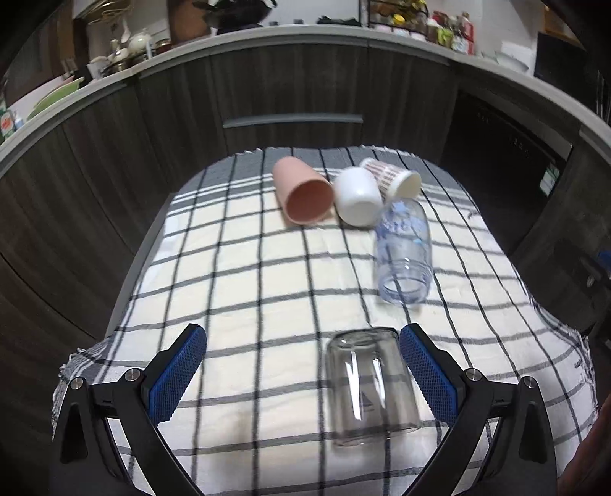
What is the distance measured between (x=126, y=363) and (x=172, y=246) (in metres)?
0.19

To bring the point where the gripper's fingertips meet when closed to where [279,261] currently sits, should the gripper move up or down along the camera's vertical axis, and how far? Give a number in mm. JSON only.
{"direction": "up", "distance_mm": 31}

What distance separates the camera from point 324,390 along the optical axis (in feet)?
0.65

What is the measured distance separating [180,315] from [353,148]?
49.2 cm

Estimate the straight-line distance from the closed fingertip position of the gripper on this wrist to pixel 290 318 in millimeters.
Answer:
124

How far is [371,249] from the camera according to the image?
310 millimetres

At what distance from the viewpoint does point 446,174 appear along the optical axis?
1.457 feet

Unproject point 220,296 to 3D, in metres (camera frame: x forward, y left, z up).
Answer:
(0.267, 0.099, -0.045)

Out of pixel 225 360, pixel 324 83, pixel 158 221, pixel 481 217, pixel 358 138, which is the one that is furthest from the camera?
pixel 158 221

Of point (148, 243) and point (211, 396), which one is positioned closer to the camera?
point (211, 396)

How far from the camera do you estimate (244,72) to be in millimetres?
675

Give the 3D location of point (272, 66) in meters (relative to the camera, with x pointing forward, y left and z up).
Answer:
(0.664, 0.115, 0.734)

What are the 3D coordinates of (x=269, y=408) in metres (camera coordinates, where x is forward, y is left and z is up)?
(0.187, 0.032, -0.140)

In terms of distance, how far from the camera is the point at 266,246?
1.038 ft

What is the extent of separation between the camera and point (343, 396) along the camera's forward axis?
190mm

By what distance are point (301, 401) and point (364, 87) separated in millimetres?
1011

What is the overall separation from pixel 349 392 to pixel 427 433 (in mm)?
96

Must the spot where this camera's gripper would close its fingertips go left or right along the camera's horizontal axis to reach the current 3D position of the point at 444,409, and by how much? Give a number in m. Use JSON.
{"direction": "right", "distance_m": 0.050}

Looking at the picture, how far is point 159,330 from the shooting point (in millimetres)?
234

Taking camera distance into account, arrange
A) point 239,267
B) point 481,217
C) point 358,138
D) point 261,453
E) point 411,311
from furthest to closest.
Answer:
point 358,138
point 481,217
point 239,267
point 411,311
point 261,453

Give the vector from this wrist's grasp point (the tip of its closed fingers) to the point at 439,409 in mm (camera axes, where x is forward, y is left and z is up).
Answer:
(-69, -50, -20)

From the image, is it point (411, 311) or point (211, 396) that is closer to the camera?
point (211, 396)

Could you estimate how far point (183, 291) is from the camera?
27.1cm

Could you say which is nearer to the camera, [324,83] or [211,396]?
[211,396]

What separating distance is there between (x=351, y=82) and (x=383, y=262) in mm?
853

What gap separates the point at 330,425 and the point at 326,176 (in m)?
0.40

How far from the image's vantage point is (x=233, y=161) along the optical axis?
18.95 inches
